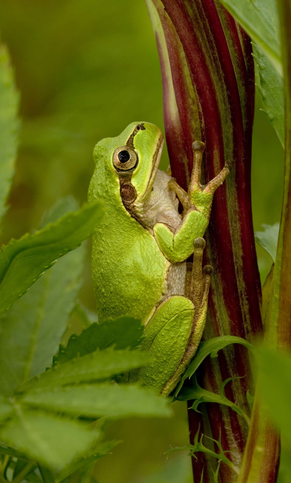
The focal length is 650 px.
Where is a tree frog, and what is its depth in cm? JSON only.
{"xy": [152, 247], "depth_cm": 8.9}
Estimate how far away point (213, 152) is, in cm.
6.2
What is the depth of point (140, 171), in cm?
9.0
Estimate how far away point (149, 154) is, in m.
0.089
